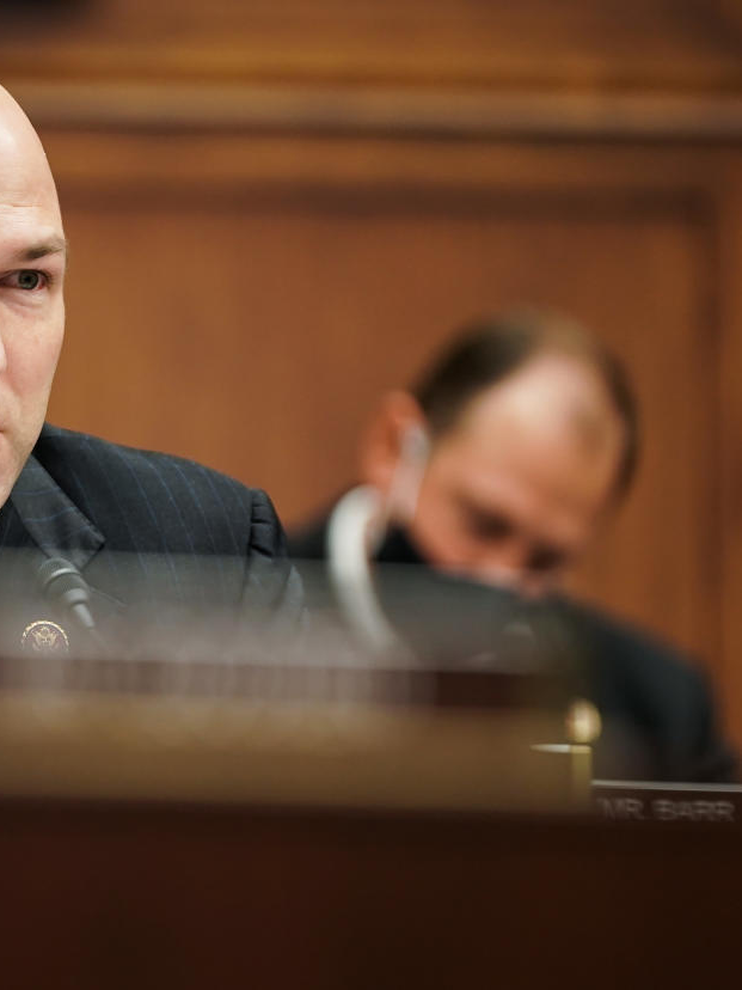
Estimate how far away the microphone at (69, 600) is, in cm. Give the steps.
Edges: (39, 566), (96, 631)
True span parallel to the image plane ≈ 3.7 cm
Span in pixels = sqrt((96 - 39)^2 + (631 - 566)^2) = 86 px
Focal length ≈ 8550 px
Distance from the camera = focal length * true span / span in pixels = 8550 * 3.7 / 86 = 367.8 cm
